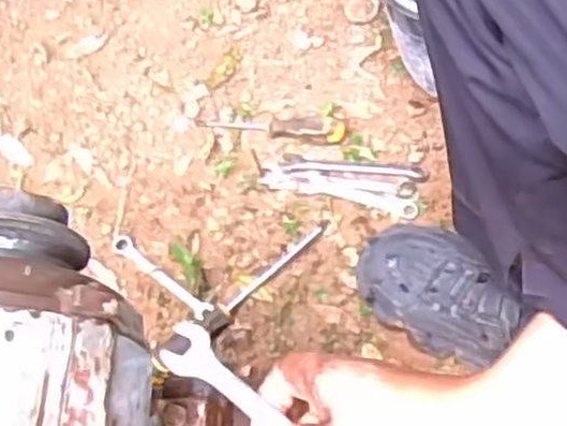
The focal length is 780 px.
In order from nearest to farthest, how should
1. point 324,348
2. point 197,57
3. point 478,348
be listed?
1. point 478,348
2. point 324,348
3. point 197,57

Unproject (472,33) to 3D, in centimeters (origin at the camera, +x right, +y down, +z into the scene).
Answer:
(11.7, -11.1, 47.1)

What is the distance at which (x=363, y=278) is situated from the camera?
0.78 meters

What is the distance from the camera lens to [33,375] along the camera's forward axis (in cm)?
32.5

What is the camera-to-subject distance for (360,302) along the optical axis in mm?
819

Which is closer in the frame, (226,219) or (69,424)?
(69,424)

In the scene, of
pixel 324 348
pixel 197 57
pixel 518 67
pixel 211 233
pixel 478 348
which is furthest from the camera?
pixel 197 57

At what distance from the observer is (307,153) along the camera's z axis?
91.2 cm

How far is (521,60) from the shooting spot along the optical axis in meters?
0.45

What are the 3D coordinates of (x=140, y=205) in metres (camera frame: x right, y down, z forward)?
(-0.164, -0.009, 0.923)

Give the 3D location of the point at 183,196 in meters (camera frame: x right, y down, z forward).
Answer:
(-0.116, -0.019, 0.924)

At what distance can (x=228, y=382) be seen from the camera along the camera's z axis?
42.3cm

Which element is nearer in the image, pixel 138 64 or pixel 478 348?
pixel 478 348

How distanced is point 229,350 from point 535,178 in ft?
1.35

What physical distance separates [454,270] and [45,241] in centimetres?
45.2

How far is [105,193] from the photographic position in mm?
942

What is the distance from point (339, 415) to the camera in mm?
355

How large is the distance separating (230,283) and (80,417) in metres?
0.54

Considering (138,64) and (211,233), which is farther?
(138,64)

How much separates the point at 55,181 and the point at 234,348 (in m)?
0.31

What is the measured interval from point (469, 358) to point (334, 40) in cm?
44.8

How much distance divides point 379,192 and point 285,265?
134mm

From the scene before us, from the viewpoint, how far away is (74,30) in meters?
1.06
